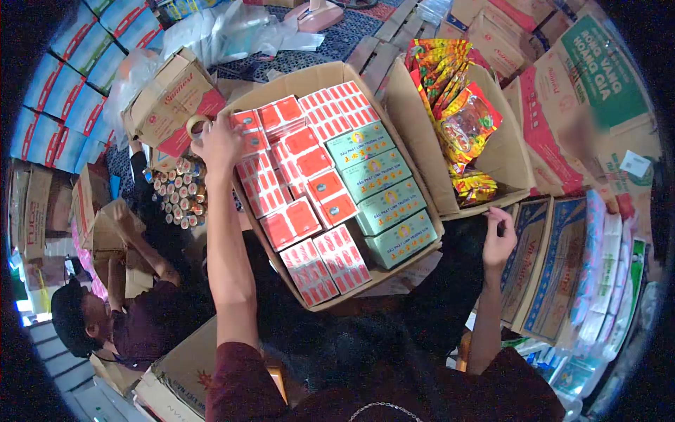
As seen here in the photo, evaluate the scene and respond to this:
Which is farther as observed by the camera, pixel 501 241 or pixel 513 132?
pixel 513 132

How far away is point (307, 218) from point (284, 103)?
0.287 meters

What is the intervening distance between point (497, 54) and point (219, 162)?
103.0cm

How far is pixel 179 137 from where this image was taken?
23.33 inches

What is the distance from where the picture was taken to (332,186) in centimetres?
45.8

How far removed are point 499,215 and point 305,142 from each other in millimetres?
446

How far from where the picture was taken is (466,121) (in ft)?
1.487

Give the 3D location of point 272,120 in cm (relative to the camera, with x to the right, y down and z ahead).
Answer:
(-15.4, -21.5, 46.5)

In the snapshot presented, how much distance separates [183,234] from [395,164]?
0.883m

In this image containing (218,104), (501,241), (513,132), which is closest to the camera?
(501,241)

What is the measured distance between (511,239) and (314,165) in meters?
0.450

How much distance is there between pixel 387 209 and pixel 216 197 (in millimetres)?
324

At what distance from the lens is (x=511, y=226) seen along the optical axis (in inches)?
13.81

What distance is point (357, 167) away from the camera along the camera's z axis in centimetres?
44.6

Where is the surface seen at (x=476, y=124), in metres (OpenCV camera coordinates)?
(0.365, -0.229, 0.450)

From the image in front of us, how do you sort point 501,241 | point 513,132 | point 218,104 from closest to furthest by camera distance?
point 501,241
point 513,132
point 218,104

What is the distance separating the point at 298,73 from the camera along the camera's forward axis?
1.446 feet

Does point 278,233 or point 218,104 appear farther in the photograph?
point 218,104

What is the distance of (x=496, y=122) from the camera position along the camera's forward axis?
1.563 feet

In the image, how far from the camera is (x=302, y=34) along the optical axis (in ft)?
3.148

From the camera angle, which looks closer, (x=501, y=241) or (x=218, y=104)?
(x=501, y=241)

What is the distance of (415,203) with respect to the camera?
44.5 centimetres

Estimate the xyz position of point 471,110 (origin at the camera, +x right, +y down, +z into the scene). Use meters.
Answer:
(0.351, -0.265, 0.445)
